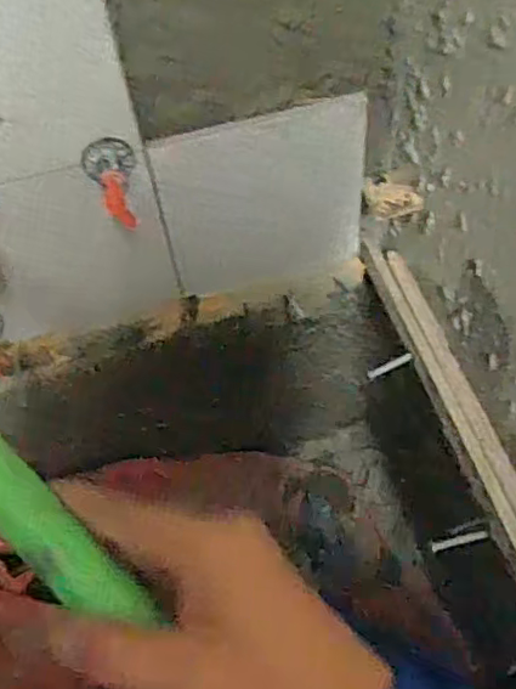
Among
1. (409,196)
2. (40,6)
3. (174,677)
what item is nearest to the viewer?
(174,677)

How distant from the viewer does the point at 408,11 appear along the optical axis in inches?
16.99

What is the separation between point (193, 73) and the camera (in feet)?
1.427

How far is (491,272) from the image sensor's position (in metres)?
0.425

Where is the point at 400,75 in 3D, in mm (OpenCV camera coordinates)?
(97, -182, 472)

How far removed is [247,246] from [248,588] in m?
0.324

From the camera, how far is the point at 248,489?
0.861 metres

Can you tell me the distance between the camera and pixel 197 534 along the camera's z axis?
0.270 metres

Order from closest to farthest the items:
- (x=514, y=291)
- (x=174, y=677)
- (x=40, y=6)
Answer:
(x=174, y=677) < (x=40, y=6) < (x=514, y=291)

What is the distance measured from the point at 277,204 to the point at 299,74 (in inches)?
3.74

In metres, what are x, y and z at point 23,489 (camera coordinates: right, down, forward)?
(-0.097, 0.060, 0.294)

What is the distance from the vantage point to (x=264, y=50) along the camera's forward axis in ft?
1.446

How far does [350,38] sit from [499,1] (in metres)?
0.133

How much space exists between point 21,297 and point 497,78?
0.361 m

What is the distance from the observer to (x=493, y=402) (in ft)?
1.530

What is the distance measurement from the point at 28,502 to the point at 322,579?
0.585m

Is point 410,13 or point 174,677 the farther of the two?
point 410,13

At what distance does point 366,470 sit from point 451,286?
15.96 inches

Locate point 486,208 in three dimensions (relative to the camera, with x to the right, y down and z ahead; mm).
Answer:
(134, -80, 407)

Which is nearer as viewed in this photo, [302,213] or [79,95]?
[79,95]

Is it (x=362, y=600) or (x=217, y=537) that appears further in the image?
(x=362, y=600)

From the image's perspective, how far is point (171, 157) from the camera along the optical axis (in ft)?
1.496

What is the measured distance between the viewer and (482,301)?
0.450 meters
